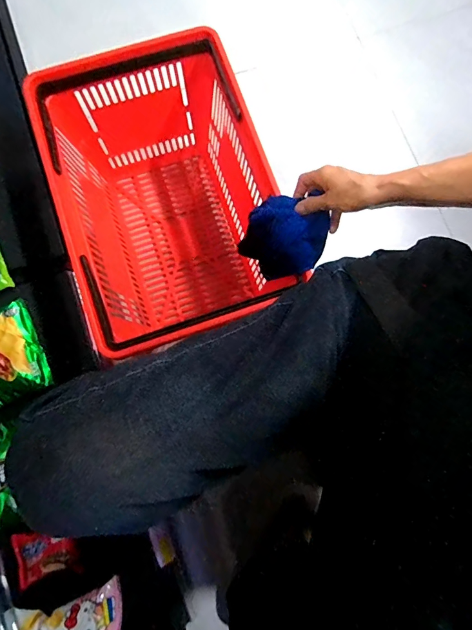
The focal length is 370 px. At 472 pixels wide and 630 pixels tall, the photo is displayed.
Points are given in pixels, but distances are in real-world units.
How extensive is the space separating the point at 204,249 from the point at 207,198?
12.2cm

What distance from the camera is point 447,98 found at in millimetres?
1171

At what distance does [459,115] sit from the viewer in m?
1.20

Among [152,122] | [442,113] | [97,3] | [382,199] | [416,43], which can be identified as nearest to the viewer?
[382,199]

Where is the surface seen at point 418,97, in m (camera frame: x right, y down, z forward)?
(0.575, -0.687, 1.180)

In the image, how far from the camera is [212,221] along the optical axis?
84.3cm

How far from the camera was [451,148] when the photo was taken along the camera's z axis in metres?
1.27

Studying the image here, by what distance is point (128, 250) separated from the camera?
2.620ft

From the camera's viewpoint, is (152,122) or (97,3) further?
(97,3)

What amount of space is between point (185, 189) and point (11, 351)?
19.36 inches

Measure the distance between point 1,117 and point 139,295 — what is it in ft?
1.58

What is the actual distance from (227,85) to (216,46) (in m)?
0.07

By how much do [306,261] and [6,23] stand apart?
0.89 meters

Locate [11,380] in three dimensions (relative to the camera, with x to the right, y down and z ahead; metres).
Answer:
(-0.405, 0.118, 0.673)

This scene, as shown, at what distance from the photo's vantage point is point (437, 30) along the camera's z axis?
106.9 centimetres

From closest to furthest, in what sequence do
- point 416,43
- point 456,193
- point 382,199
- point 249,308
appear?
1. point 456,193
2. point 382,199
3. point 249,308
4. point 416,43

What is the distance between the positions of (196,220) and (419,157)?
944 millimetres

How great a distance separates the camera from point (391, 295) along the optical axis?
484mm

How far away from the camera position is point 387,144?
131.2cm

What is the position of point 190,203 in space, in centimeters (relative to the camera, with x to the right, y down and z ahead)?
(-10.3, -25.2, 84.7)

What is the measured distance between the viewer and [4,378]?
67.0 centimetres

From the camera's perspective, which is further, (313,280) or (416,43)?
(416,43)

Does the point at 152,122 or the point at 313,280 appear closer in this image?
the point at 313,280
